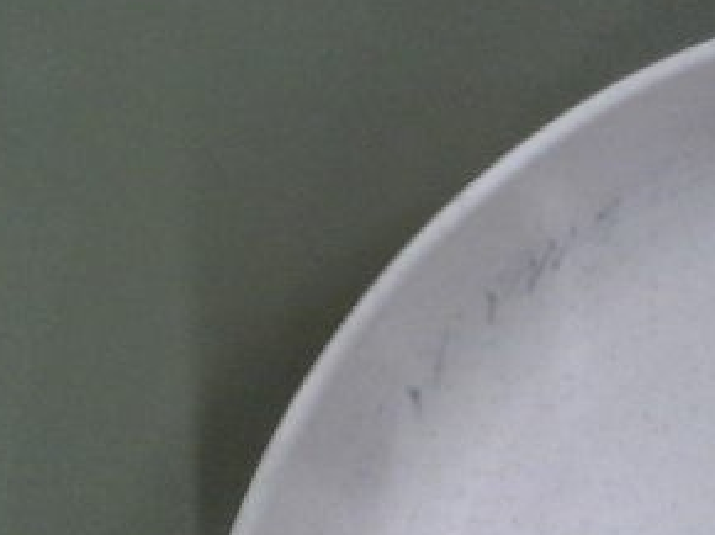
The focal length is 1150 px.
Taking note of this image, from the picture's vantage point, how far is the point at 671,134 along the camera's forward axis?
0.165 m

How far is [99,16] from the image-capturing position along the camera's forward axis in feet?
0.565

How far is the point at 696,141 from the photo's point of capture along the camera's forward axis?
0.168m

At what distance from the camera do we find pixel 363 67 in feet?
0.592

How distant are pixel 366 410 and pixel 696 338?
54mm

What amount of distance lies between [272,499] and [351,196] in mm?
52

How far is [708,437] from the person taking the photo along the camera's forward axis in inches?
7.17

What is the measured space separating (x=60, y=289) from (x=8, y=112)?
0.028 metres

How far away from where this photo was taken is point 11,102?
17.1 centimetres

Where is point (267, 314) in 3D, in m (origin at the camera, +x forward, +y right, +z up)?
(0.182, -0.014, -0.007)

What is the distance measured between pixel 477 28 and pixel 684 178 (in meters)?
0.040

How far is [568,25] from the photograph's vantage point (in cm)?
18.6

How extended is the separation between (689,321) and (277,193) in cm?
6.6

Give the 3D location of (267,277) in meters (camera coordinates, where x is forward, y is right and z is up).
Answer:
(0.182, -0.014, -0.002)

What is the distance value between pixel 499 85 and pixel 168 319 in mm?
65

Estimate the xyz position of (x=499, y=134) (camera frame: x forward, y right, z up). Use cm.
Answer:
(18.6, 2.3, 2.2)

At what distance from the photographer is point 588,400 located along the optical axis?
0.585 feet

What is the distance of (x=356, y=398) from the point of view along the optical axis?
0.525 ft
